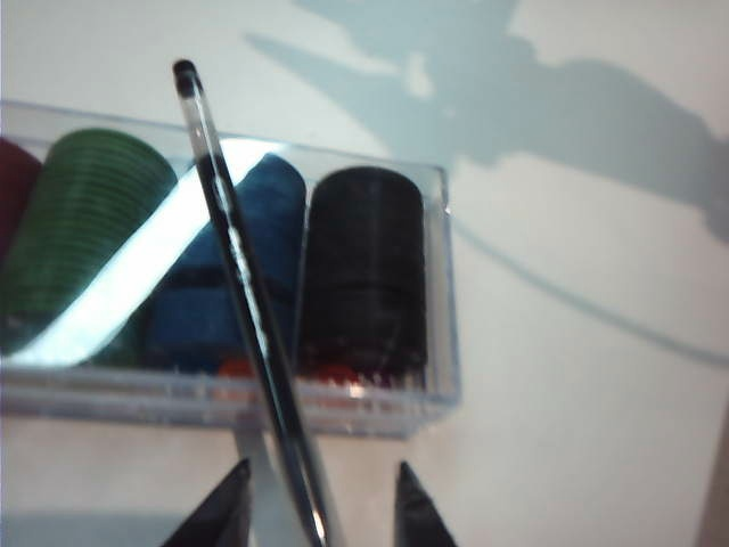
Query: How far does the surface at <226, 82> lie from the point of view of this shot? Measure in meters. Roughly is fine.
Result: About 0.22 m from the camera.
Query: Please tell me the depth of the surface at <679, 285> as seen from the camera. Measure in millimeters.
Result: That's 215 mm.
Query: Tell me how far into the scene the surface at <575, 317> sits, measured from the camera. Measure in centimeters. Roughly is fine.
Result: I'd estimate 20 cm.
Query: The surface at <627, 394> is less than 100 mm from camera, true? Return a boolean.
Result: false
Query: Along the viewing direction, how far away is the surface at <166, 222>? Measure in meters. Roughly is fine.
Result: Roughly 0.14 m from the viewpoint.
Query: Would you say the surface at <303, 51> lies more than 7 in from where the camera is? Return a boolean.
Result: true
